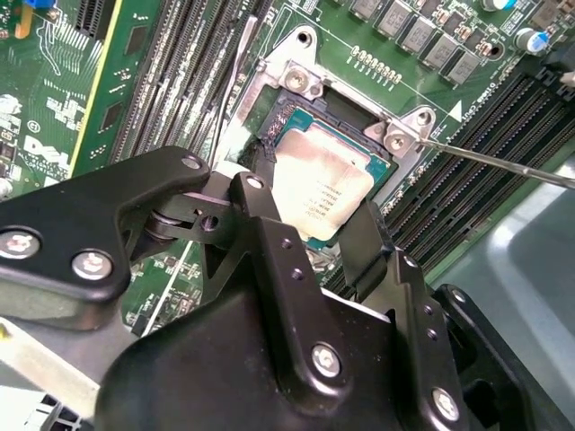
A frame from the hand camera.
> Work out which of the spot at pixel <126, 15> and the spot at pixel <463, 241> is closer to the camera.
The spot at pixel <126, 15>
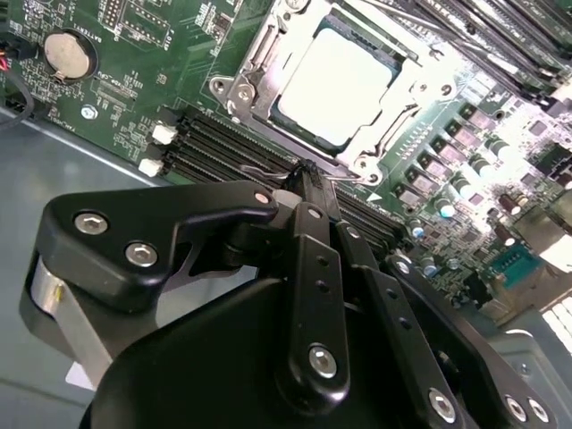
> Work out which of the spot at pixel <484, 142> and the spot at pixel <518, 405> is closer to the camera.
The spot at pixel <518, 405>
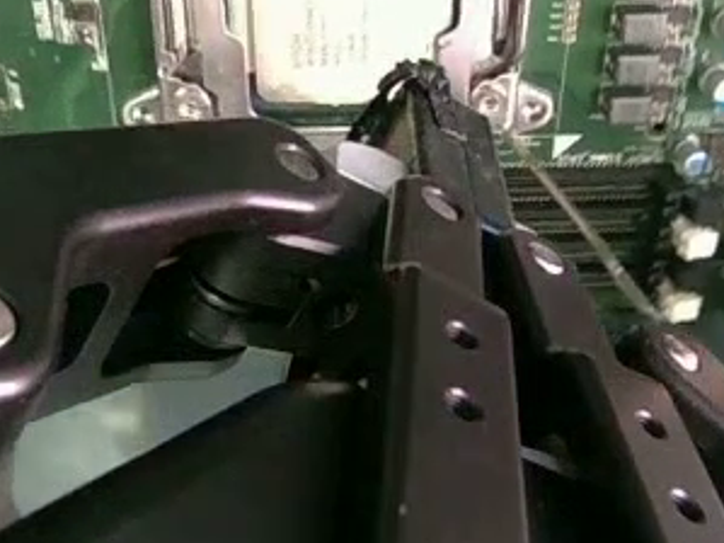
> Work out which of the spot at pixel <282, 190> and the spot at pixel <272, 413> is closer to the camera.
The spot at pixel <272, 413>
